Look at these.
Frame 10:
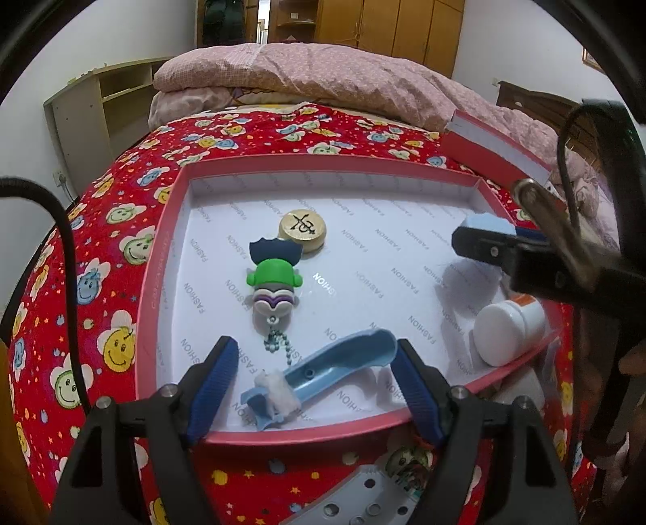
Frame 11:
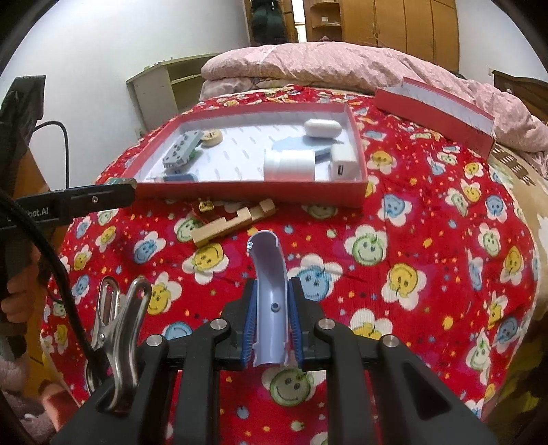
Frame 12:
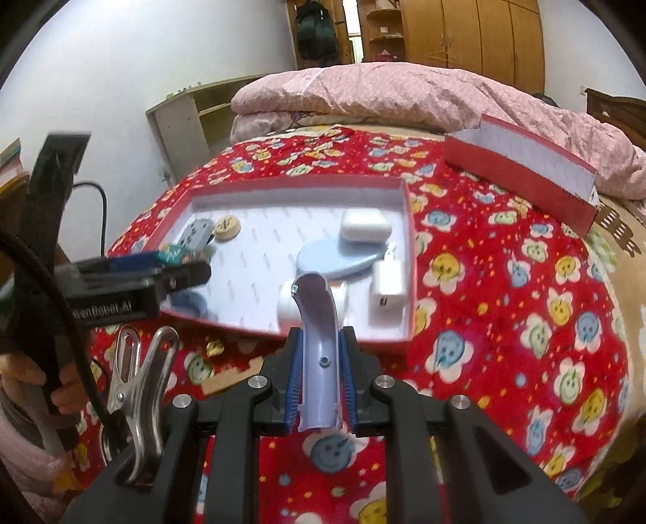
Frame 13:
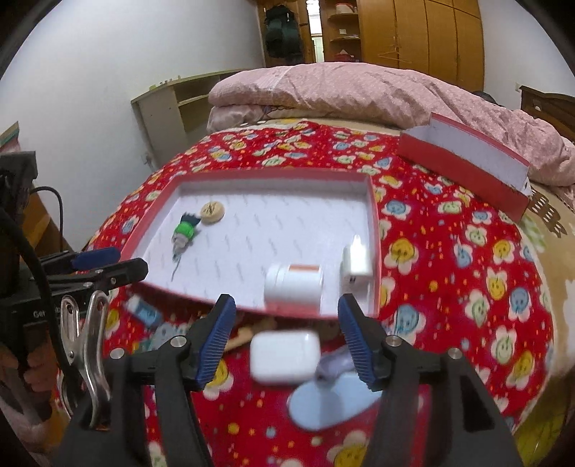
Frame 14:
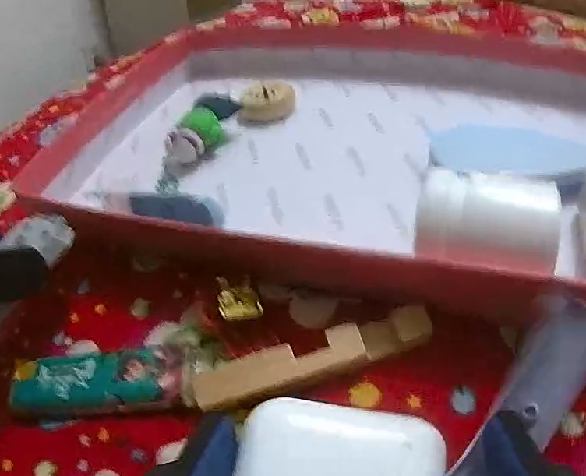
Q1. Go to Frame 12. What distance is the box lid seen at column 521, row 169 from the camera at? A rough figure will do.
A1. 24 centimeters.

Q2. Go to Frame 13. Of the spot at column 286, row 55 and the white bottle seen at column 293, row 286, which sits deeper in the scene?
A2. The spot at column 286, row 55.

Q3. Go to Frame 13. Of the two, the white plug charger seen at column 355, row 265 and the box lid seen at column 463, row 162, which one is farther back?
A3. The box lid.

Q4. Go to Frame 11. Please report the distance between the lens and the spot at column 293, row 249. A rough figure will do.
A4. 16 centimeters.

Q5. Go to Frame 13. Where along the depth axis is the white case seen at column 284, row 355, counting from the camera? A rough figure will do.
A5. 15 centimeters.

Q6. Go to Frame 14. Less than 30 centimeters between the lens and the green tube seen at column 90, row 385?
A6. Yes.

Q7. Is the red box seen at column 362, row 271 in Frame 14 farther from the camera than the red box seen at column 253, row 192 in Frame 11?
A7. No.

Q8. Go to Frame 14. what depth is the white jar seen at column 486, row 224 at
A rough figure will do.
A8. 13 centimeters.

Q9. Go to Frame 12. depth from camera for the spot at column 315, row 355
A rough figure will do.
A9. 11 centimeters.

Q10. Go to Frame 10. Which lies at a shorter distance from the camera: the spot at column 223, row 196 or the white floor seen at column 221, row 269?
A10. The white floor seen at column 221, row 269.

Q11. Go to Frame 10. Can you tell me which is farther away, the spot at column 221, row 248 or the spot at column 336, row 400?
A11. The spot at column 221, row 248.

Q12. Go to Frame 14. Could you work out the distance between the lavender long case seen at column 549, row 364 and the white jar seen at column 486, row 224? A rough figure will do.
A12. 4 centimeters.

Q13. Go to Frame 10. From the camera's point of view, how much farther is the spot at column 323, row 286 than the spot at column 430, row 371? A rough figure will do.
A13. 6 centimeters.

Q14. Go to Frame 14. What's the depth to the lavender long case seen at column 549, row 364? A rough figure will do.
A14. 11 centimeters.

